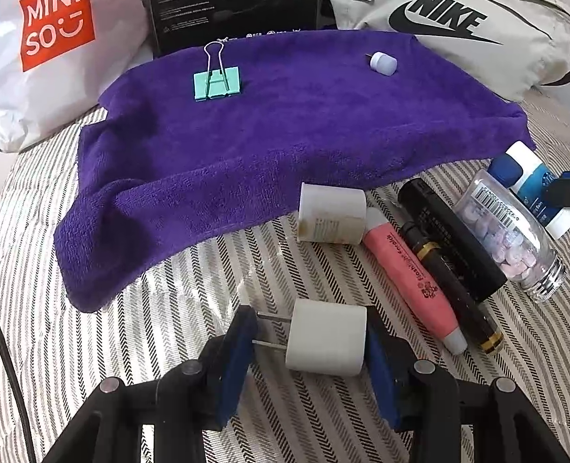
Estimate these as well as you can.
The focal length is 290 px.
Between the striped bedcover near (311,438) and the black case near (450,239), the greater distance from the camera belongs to the black case.
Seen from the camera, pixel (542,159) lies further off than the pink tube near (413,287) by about 7.4 centimetres.
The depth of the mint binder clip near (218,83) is 22.1 centimetres.
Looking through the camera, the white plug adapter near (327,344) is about 9.4 centimetres away.
